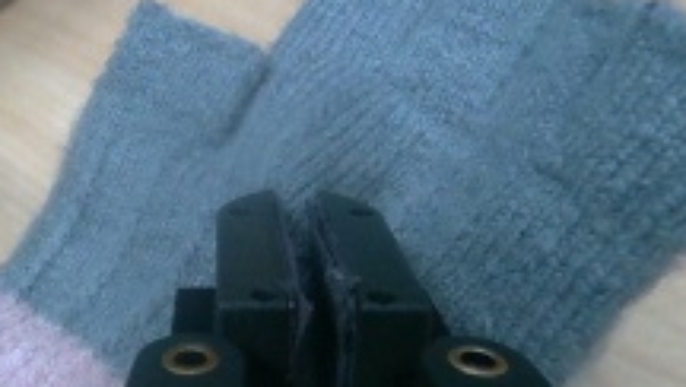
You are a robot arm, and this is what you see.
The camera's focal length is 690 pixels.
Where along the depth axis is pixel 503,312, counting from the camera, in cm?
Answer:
roughly 10.7 cm
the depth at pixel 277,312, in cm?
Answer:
roughly 7.2 cm
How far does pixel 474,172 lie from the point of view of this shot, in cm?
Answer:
roughly 10.8 cm
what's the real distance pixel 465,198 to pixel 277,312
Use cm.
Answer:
roughly 4.4 cm
